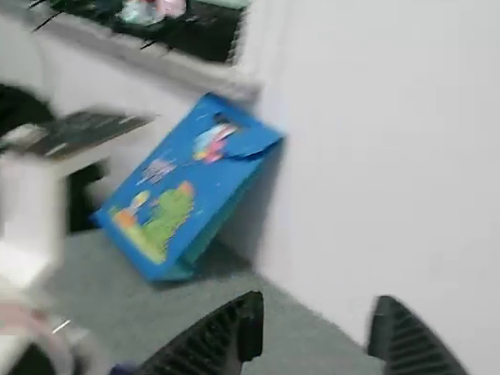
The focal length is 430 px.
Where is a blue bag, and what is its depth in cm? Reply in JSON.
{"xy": [164, 214], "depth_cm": 65.6}
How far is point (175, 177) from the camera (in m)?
0.70
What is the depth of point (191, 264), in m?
0.61
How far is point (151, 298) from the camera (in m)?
0.56
